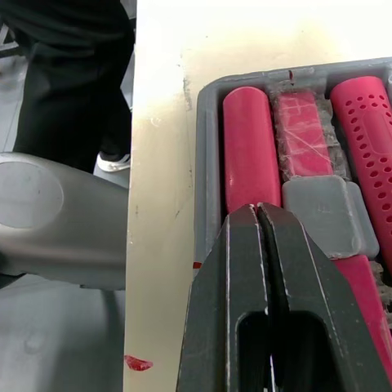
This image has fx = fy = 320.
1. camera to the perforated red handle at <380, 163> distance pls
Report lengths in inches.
~4.5in
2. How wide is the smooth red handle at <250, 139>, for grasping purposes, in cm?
~2.0cm
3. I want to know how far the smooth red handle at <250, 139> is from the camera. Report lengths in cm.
~12.4cm
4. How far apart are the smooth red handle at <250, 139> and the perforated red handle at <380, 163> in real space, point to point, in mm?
~48mm
